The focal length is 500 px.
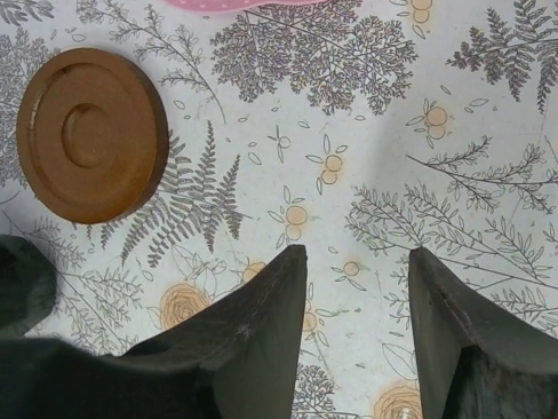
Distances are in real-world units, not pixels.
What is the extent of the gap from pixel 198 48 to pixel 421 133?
14.2cm

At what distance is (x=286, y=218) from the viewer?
285 millimetres

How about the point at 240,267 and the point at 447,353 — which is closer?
the point at 447,353

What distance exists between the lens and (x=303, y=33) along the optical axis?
0.890ft

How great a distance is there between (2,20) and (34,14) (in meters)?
0.03

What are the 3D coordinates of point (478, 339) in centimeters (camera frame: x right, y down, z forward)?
(3.2, 2.1, 7.5)

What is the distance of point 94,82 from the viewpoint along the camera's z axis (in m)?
0.32

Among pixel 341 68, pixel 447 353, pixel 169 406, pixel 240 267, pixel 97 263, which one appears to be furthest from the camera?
pixel 97 263

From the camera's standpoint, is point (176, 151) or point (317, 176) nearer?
point (317, 176)

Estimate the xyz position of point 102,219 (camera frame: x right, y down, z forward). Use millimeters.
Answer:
(-108, 6, 328)

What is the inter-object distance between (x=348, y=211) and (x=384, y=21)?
103 mm

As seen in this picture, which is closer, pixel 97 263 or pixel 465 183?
pixel 465 183

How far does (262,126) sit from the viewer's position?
0.941ft

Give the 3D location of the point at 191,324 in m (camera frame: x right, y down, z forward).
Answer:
(-0.015, 0.020, 0.092)

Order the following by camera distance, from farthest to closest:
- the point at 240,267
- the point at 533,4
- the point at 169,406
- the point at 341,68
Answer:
the point at 240,267 → the point at 341,68 → the point at 533,4 → the point at 169,406

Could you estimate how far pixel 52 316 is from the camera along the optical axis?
368mm

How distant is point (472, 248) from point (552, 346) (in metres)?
0.18

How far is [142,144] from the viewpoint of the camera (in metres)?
0.31

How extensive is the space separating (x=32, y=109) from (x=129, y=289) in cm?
13.1

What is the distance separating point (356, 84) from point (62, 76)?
192mm

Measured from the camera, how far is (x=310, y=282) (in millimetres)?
282

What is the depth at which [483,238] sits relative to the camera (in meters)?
0.24

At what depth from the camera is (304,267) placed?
153 mm
